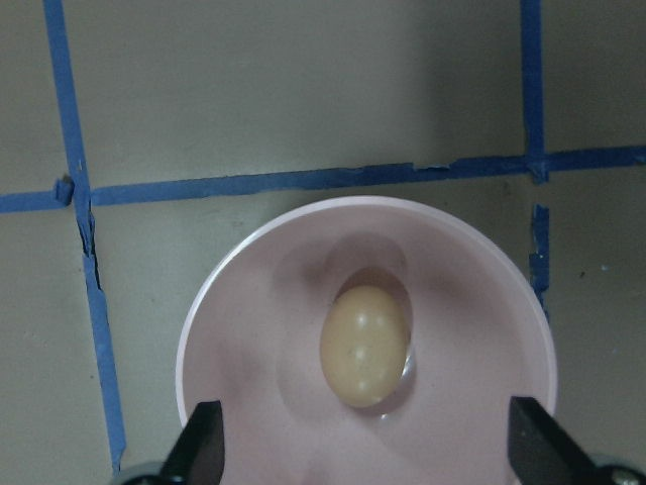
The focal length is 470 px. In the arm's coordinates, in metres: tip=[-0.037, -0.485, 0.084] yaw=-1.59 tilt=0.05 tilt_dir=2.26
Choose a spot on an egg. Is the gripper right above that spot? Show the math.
Egg: pixel (366, 332)
Where the gripper would land: (357, 352)
Gap right in the picture ~ 0.004 m
Gap up in the picture ~ 0.008 m
Picture right, in the arm's axes = (cos(yaw), sin(yaw)) = (cos(-1.59), sin(-1.59)) = (-0.019, -1.000)
Picture up, in the arm's axes = (-sin(yaw), cos(yaw)) = (1.000, -0.019)
Move = gap right * picture right + gap up * picture up = 0.004 * (-0.019, -1.000) + 0.008 * (1.000, -0.019) = (0.008, -0.004) m
Goal = tip + move = (-0.037, -0.485) + (0.008, -0.004) = (-0.029, -0.489) m
Distance to move = sqrt(0.008**2 + (-0.004)**2) = 0.009 m
Lined up (within 0.02 m)? 0.009 < 0.02, so yes
